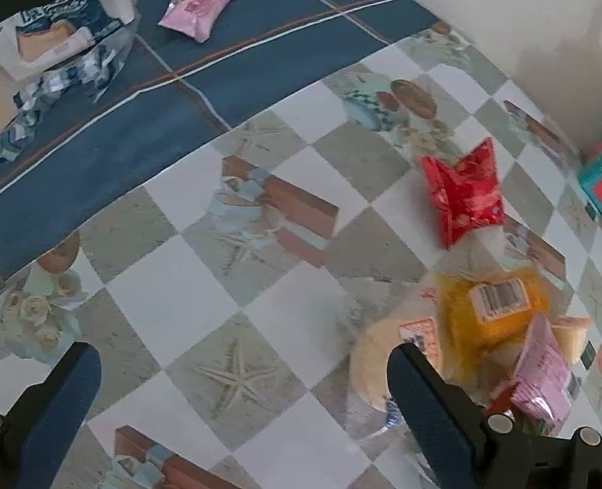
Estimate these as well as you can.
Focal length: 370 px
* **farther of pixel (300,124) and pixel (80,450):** pixel (300,124)
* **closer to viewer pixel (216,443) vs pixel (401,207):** pixel (216,443)
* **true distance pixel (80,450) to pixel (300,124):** 28 cm
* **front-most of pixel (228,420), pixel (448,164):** pixel (228,420)
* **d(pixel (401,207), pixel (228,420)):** 19 cm
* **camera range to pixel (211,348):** 21 cm
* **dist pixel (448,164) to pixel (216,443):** 28 cm
